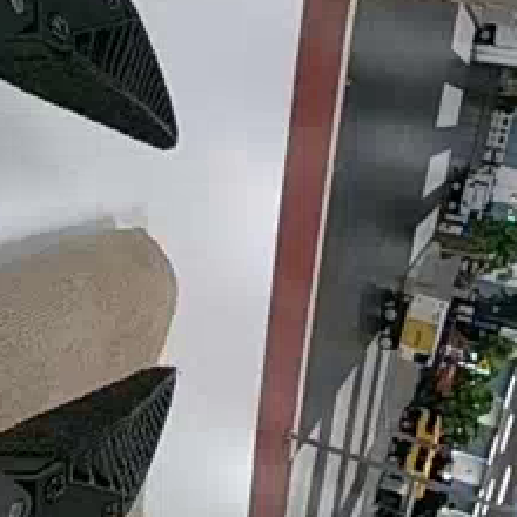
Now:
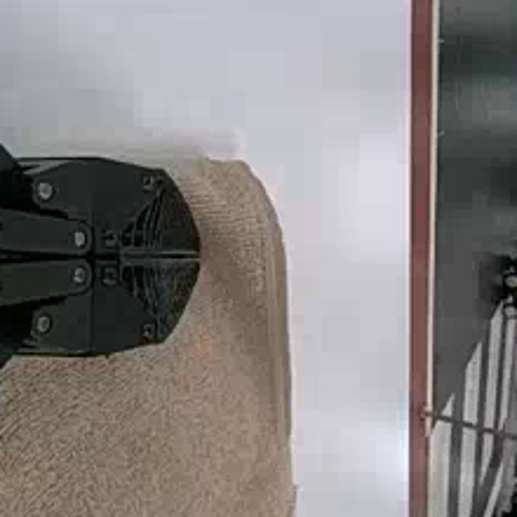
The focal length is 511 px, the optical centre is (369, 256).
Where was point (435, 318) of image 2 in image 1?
[312, 342]
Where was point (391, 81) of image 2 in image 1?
[269, 154]
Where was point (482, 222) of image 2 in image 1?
[369, 254]
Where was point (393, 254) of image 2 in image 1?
[256, 288]
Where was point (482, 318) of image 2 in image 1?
[359, 347]
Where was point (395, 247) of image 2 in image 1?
[259, 282]
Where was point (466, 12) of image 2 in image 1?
[375, 56]
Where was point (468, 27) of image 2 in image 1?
[376, 69]
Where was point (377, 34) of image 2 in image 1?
[261, 120]
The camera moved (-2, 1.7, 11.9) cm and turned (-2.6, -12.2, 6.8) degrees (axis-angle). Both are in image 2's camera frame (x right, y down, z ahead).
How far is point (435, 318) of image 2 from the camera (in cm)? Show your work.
Same point in image 1: (312, 342)
Lens distortion: small
Corrected for the turn = (312, 342) rotated by (2.6, 12.2, -6.8) degrees = (430, 318)
Shift in x = 430 - 435 = -5 px, too small to triangulate
Depth: about 362.2 cm
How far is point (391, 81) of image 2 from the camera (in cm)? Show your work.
Same point in image 1: (269, 154)
Lens distortion: small
Corrected for the turn = (269, 154) rotated by (2.6, 12.2, -6.8) degrees = (366, 138)
Shift in y = 138 - 81 = 57 px
Pixels from centre = 138 - 256 = -118 px
Depth = (focal length * move down - pixels from centre * move ahead) / shift = (511 * 1.7 - (-118) * 11.9) / 57 = (868.7 - (-1404.2)) / 57 = 2272.9 / 57 = 39.9 cm
